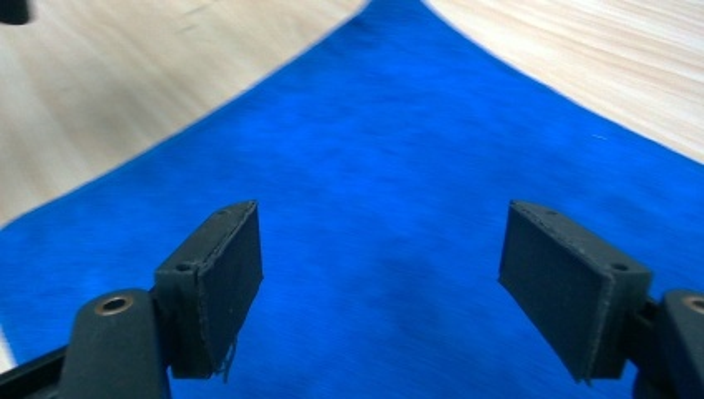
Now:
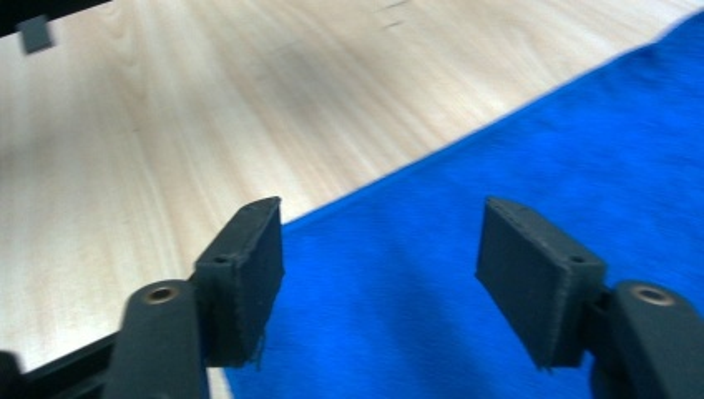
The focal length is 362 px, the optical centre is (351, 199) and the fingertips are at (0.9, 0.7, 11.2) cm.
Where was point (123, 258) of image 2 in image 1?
out of view
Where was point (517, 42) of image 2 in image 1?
[287, 28]
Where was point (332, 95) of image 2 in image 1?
[128, 94]
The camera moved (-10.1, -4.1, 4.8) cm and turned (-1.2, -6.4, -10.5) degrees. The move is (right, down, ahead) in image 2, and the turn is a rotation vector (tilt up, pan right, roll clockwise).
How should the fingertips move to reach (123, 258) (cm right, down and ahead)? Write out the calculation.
Same point in image 1: out of view, so can't triangulate
Depth ≈ 17.1 cm
Right of the camera = (x - centre x) × depth / focal length = (123 - 351) × 17.1 / 362 = -10.8 cm
Down from the camera = (y - centre y) × depth / focal length = (258 - 199) × 17.1 / 362 = 2.8 cm
From the fingertips = (right, down, depth) - fingertips = (-10.8, 2.8, 17.1) - (0.9, 0.7, 11.2) = (-11.7, 2.1, 5.9) cm
Would closing now pinch that exact spot? no
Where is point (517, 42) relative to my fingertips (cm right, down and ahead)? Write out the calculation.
Same point in image 1: (287, 28)
Lens distortion: small
With the camera's turn undone = (287, 28) rotated by (1.2, 6.4, 10.5) degrees = (360, 15)
Disparity in x = 360 - 517 = -157 px
Pixels from centre = 360 - 351 = 9 px
Depth = (focal length × move right - pixels from centre × move ahead) / disparity = (362 × (-10.1) - 9 × 4.8) / (-157) = (-3656.2 - 43.2) / (-157) = -3699.4 / (-157) = 23.6 cm
Right of the camera = (x - centre x) × depth / focal length = (517 - 351) × 23.6 / 362 = 10.8 cm
Down from the camera = (y - centre y) × depth / focal length = (42 - 199) × 23.6 / 362 = -10.2 cm
From the fingertips = (right, down, depth) - fingertips = (10.8, -10.2, 23.6) - (0.9, 0.7, 11.2) = (9.9, -10.9, 12.4) cm
Would closing now pinch that exact spot? no
